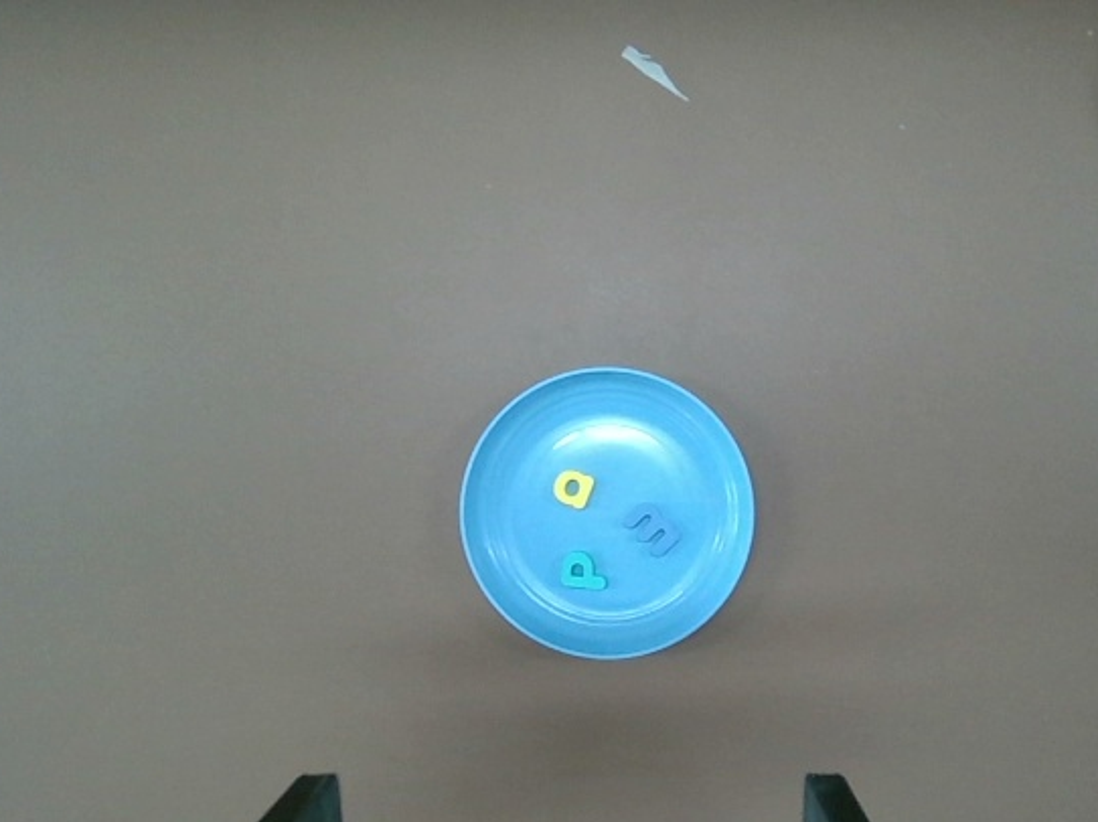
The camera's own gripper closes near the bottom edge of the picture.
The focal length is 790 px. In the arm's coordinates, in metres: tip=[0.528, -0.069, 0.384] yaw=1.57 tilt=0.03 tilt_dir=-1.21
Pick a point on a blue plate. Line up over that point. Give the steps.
Blue plate: pixel (606, 495)
Where the gripper would land: (625, 529)
Offset right in the picture ≈ -0.013 m
Offset up in the picture ≈ 0.024 m
Picture right, in the arm's axes = (cos(yaw), sin(yaw)) = (cos(1.57), sin(1.57)) = (0.001, 1.000)
Picture up, in the arm's axes = (-sin(yaw), cos(yaw)) = (-1.000, 0.001)
Move = offset right × picture right + offset up × picture up = -0.013 × (0.001, 1.000) + 0.024 × (-1.000, 0.001) = (-0.024, -0.013) m
Goal = tip + move = (0.528, -0.069) + (-0.024, -0.013) = (0.504, -0.082) m
Length of the move = √((-0.024)² + (-0.013)²) = 0.027 m
Lined up already (within 0.02 m)? 0.027 ≥ 0.02, so no
